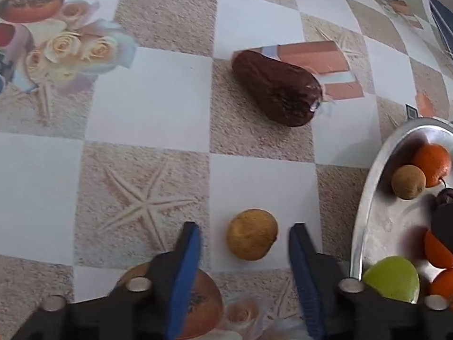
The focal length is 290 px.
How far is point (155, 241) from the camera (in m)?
0.127
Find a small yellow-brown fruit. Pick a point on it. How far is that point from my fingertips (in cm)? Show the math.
Where the fingertips would meet: at (240, 229), depth ≈ 13.1 cm
Small yellow-brown fruit: at (253, 230), depth ≈ 12.6 cm
Ahead = object depth − fingertip depth = 12.6 − 13.1 = -0.5 cm
Right of the fingertips ≈ 0.6 cm
Down from the fingertips ≈ 0.0 cm
Distance = √(ahead² + right² + down²) = √((-0.5)² + 0.6² + 0.0²) = 0.8 cm
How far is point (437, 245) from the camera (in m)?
0.169
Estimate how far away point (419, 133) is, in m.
0.181
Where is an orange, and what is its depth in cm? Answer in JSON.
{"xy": [432, 158], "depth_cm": 18.4}
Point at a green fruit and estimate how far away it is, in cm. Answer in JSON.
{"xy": [393, 275], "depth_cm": 13.3}
